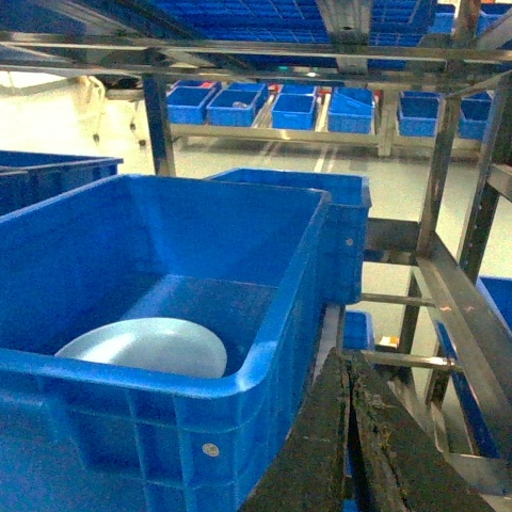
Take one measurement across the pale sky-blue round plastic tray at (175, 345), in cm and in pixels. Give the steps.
Actual size ≈ 17.0 cm
Endpoints: (85, 333), (226, 353)
Size in pixels = √((226 - 85)² + (353 - 333)²) = 142 px
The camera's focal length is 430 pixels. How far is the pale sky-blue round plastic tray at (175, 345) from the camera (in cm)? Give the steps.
Depth = focal length · actual size / size in pixels = 430 · 17.0 / 142 = 51.5 cm
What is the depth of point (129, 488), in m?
0.26
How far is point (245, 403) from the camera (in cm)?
22.3
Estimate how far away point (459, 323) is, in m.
0.69
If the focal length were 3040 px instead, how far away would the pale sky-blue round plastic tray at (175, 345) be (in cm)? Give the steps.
Depth = focal length · actual size / size in pixels = 3040 · 17.0 / 142 = 363.9 cm
